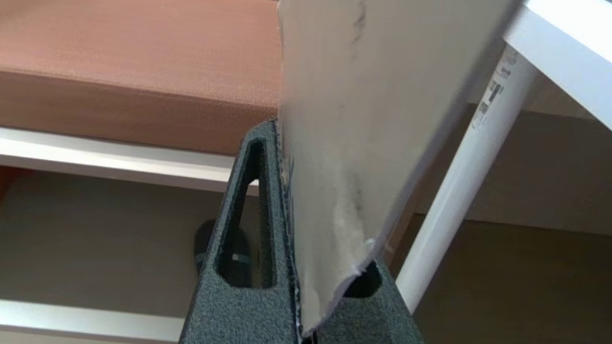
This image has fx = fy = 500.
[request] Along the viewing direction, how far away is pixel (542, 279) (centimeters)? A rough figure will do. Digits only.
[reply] 125
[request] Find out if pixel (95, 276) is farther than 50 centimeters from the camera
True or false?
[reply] True
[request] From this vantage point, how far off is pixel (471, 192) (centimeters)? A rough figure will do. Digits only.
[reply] 56
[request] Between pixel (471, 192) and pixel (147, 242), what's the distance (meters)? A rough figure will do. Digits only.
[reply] 0.63
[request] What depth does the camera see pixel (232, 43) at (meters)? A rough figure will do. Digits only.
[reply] 0.74
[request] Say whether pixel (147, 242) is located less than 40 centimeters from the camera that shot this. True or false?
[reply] False
